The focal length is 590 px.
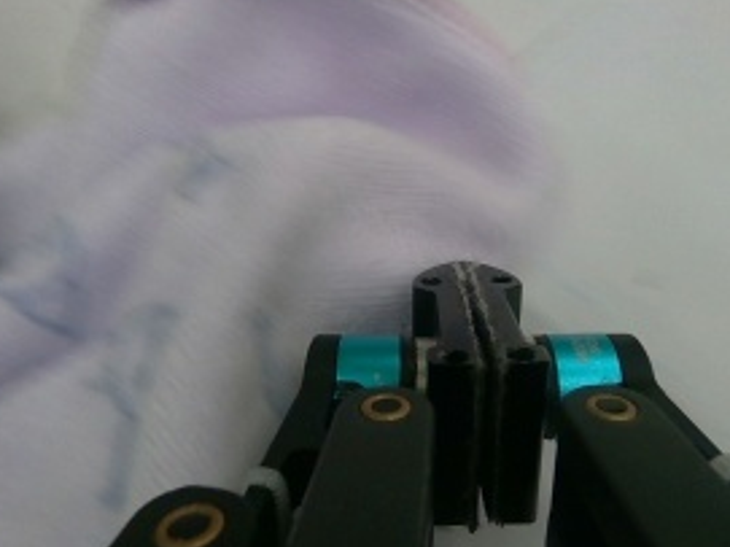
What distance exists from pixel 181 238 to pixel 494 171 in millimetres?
59

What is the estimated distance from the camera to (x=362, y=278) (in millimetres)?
101

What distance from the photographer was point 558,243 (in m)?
0.120

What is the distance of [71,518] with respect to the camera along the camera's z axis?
0.092m

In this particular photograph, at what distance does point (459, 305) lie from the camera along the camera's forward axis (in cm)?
8.8

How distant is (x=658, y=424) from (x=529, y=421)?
0.016 metres

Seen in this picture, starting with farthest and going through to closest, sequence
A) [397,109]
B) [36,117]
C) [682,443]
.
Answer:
[36,117]
[397,109]
[682,443]

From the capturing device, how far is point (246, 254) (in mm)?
105

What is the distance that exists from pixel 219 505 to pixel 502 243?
2.63 inches

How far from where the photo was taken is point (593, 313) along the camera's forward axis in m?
0.112

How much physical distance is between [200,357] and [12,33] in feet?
0.451

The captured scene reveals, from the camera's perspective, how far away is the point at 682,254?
0.375 feet

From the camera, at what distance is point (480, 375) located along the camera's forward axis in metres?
0.076

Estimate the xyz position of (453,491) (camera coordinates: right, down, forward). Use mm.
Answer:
(12, 29, 76)

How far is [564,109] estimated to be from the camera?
0.134 meters

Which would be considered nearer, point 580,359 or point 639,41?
point 580,359

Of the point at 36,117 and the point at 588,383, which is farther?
the point at 36,117

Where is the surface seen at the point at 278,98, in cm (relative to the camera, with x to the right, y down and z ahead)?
(-1.7, -3.6, 12.3)

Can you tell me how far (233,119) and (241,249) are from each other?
0.114 ft

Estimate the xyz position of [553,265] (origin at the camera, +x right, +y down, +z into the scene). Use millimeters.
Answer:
(39, -2, 118)

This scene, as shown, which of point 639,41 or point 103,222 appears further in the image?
point 639,41

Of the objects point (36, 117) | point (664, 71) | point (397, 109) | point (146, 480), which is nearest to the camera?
point (146, 480)

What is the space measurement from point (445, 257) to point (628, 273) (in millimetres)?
41
